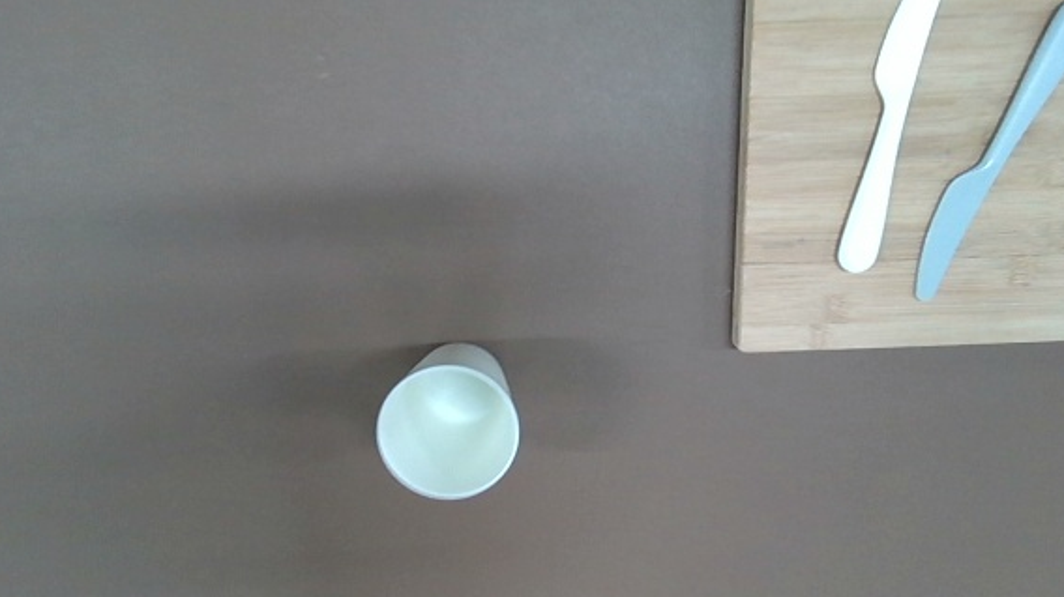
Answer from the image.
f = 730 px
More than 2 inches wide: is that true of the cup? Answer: yes
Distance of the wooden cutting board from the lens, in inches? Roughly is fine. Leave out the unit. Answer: 17
